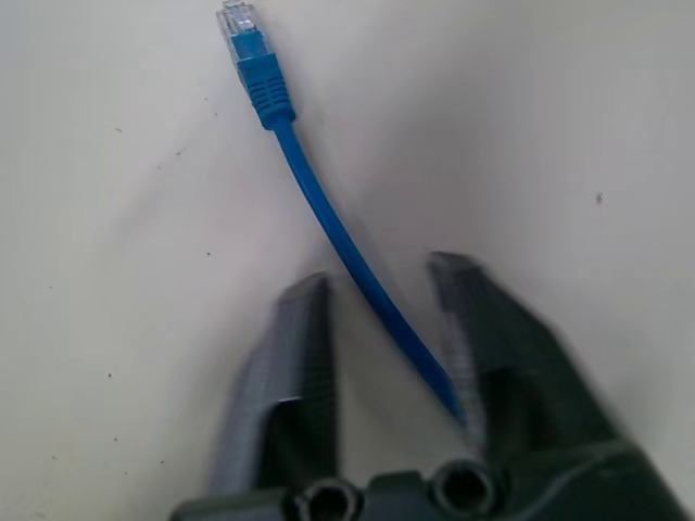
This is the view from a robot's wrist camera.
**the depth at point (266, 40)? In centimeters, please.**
11.4 centimeters

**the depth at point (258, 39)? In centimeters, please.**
11.0 centimeters

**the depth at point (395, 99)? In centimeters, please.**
11.3 centimeters

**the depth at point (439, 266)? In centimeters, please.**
8.6 centimeters

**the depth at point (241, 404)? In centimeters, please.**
6.8 centimeters

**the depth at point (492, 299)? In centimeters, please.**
7.7 centimeters

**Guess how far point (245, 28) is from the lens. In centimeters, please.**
11.3 centimeters

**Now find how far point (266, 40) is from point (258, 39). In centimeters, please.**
0.5 centimeters

